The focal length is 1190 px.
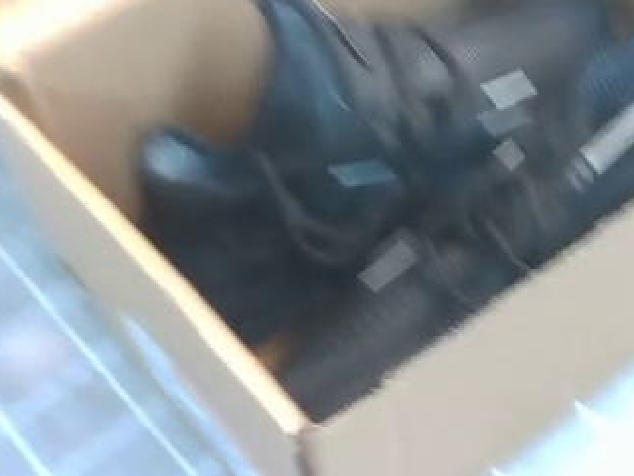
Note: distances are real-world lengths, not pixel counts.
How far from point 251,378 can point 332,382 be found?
99 mm

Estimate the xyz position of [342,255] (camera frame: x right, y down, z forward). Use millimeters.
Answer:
(11, 8, 519)

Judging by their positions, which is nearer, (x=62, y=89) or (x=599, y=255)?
(x=599, y=255)

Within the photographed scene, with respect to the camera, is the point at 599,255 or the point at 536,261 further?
the point at 536,261

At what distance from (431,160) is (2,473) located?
0.778 ft

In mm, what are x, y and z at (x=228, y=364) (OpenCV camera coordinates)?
(-28, 40, 375)

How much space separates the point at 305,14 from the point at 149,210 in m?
0.106

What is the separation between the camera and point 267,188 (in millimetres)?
511

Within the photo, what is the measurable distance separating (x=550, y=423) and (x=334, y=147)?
5.76 inches

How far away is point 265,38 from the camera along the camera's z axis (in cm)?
54.4

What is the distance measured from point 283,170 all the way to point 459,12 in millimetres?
161

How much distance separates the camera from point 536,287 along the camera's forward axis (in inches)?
15.86

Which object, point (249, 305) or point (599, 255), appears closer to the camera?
point (599, 255)

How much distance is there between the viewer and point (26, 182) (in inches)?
20.39

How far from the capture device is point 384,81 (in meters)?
0.502

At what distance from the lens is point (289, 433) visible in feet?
1.191

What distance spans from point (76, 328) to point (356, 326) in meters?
0.171

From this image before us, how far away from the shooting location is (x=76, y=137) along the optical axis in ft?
1.674

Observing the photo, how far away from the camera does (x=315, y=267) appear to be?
522 millimetres

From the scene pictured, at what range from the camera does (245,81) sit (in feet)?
1.812

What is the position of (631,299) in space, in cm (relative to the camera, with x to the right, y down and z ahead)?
(12.0, 2.4, 45.8)
